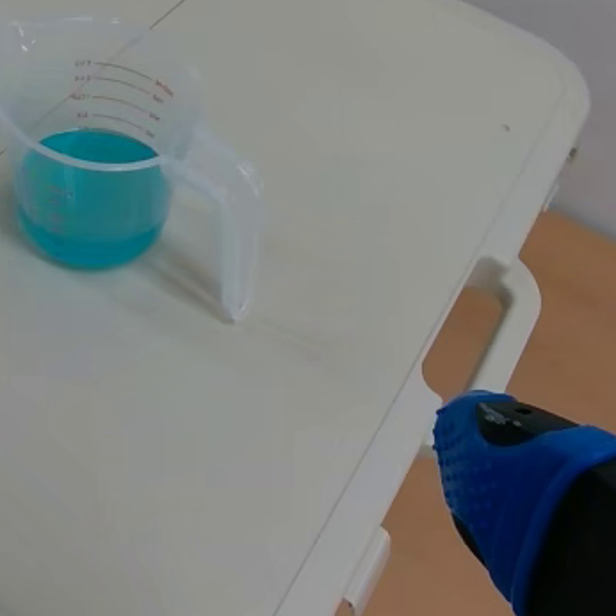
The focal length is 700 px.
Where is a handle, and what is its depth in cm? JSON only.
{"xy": [212, 171], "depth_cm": 30.3}
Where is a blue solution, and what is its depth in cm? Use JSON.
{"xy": [93, 219], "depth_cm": 31.6}
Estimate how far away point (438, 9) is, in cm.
51.4
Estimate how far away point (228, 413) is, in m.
0.331
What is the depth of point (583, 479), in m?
0.085
